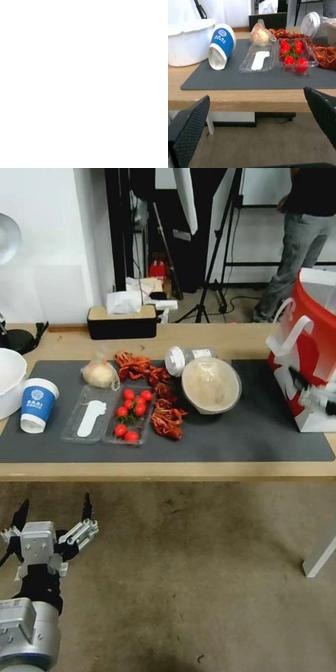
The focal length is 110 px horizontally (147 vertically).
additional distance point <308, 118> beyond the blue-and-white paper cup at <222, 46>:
34 in
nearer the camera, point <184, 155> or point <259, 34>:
Point <184, 155>
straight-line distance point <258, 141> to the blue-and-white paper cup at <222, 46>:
33 in
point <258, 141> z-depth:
41 in
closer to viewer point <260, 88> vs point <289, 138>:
Point <260, 88>
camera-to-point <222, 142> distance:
41 in
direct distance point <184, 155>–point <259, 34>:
18 in
